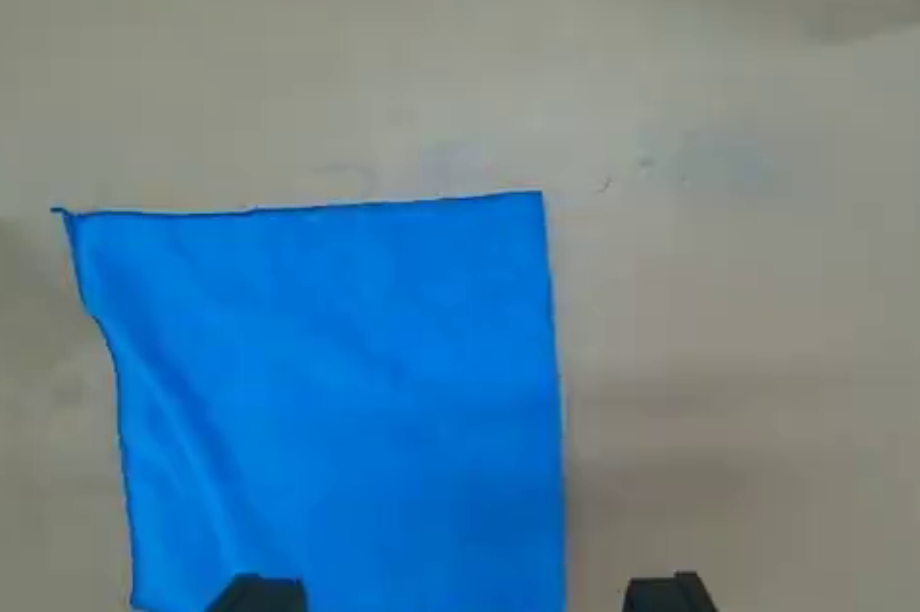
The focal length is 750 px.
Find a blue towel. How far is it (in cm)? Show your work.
Position in the image: (333, 370)
Edge pixels: (120, 426), (558, 405)
Span in pixels = √((558 - 120)² + (426 - 405)²) = 439 px
Real span ≈ 36.3 cm
Depth = focal length · real span / span in pixels = 750 · 36.3 / 439 = 62.0 cm
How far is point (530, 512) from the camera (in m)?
0.616
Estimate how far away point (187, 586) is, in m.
0.633
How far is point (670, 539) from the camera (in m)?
0.620
